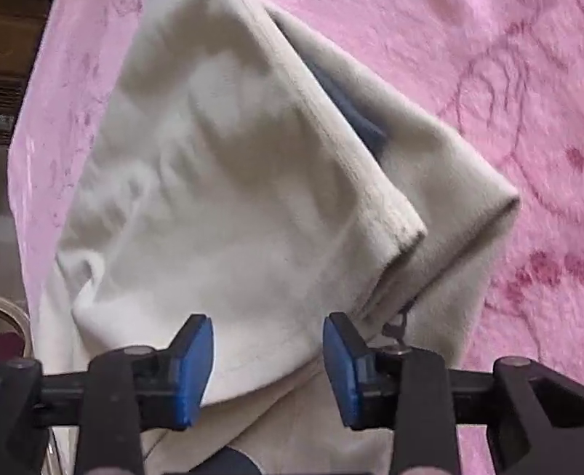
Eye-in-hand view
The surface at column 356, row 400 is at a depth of 96 mm.
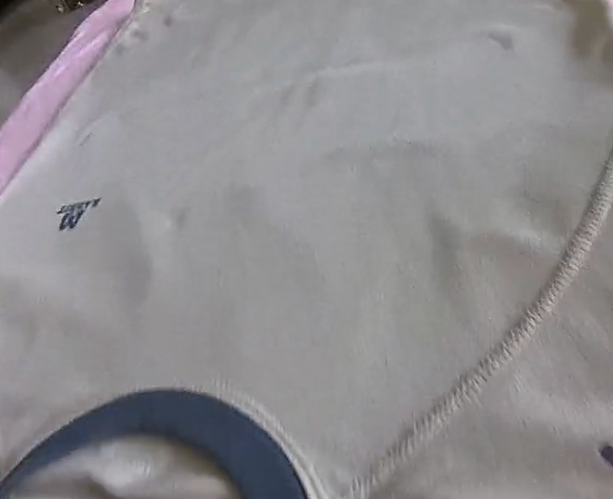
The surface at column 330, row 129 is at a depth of 311 mm.
